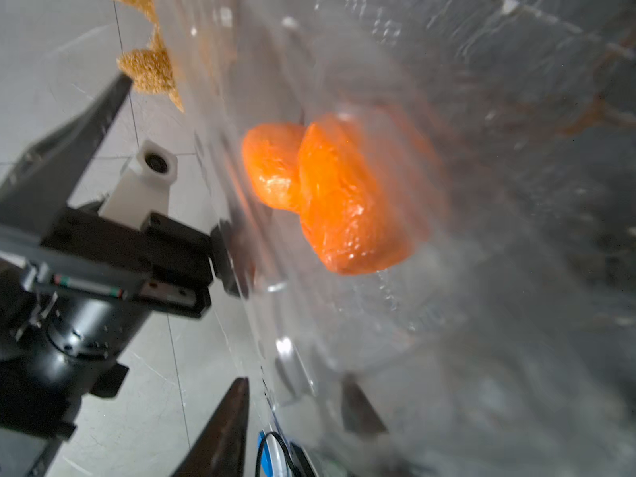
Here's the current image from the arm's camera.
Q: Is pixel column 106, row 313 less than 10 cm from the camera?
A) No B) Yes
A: A
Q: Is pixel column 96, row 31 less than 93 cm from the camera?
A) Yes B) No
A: A
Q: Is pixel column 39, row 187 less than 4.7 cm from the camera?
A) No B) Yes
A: A
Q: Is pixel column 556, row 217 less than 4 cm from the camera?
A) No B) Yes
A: A
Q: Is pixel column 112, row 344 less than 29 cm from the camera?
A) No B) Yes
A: B
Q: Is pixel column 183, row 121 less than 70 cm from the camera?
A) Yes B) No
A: A
